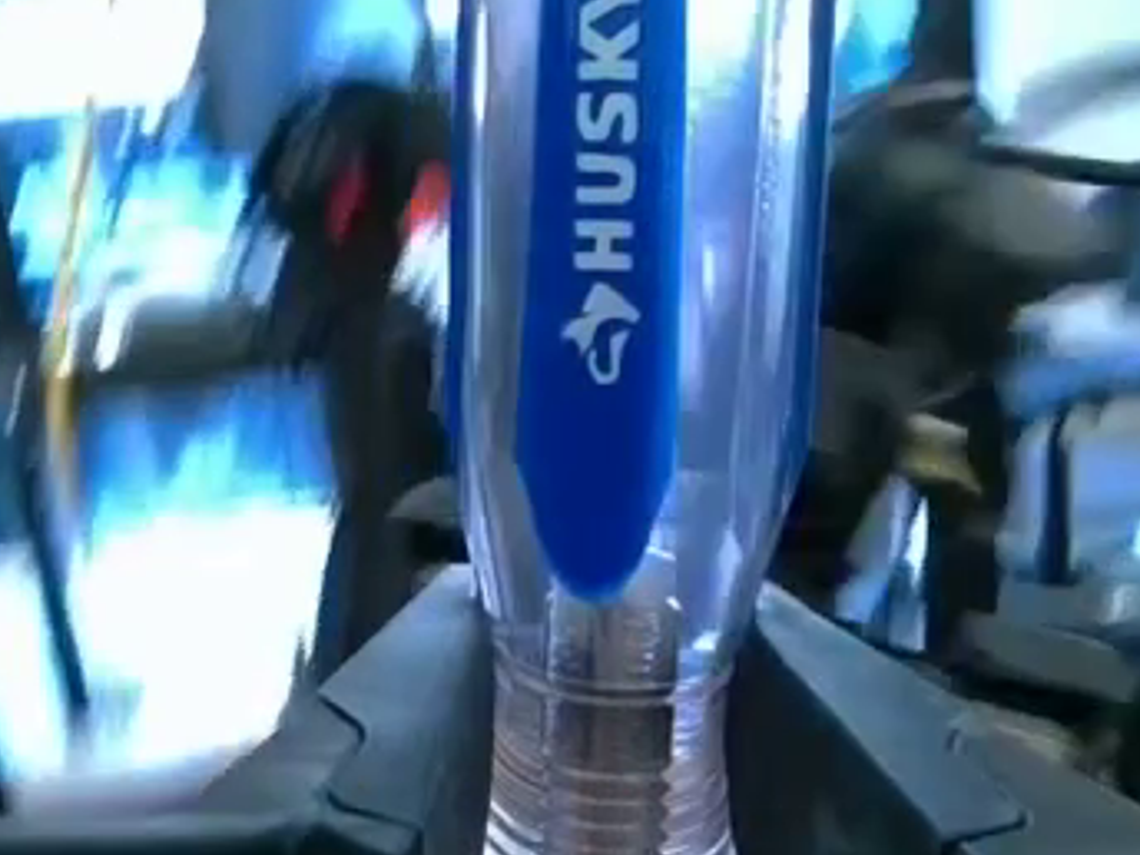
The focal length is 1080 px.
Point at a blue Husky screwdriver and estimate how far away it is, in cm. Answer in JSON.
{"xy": [644, 31], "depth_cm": 7.9}
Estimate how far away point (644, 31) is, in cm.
7.9
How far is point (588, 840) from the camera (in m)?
0.090
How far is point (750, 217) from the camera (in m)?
0.082
